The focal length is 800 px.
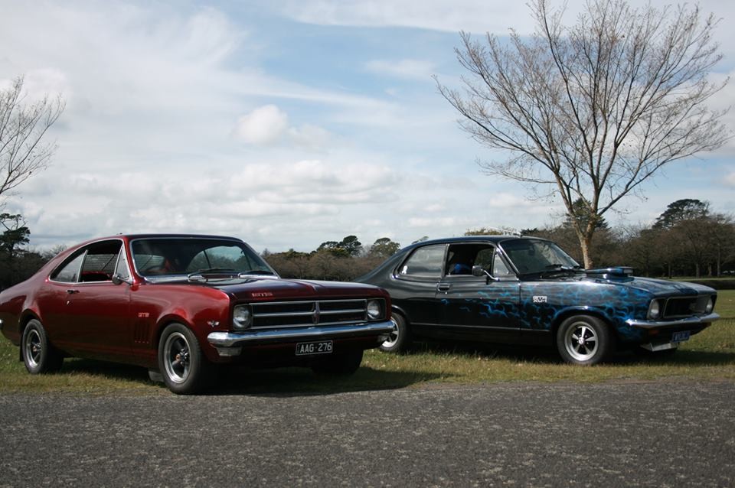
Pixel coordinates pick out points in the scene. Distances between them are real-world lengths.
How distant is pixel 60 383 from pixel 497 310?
17.3ft

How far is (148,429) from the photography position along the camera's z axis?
5.59 metres

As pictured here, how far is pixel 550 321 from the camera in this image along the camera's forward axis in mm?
9805

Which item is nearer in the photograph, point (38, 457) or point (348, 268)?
point (38, 457)

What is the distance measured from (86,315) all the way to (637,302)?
6102mm

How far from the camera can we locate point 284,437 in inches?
207

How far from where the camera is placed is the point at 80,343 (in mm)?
8719

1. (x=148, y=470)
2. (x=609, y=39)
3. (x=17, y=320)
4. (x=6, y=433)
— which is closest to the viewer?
(x=148, y=470)

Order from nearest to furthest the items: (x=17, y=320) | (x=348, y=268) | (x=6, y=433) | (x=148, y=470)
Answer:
(x=148, y=470) < (x=6, y=433) < (x=17, y=320) < (x=348, y=268)

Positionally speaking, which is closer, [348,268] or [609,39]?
[609,39]

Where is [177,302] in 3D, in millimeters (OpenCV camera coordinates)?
(-1772, 545, 7457)

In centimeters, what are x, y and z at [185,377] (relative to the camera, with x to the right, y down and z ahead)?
(-167, 123, 734)

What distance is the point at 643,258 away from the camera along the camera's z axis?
63188 mm

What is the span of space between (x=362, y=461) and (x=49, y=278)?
6208 millimetres

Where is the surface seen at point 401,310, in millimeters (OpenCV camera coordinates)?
(477, 937, 11203)

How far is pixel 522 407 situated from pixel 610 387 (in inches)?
59.6

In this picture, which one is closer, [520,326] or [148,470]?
[148,470]

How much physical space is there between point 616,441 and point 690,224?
6931cm

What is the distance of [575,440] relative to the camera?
5047 millimetres

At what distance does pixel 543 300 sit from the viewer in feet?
32.3

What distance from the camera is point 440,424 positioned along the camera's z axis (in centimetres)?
560

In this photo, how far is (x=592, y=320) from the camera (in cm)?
938

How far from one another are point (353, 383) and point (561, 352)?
2979mm
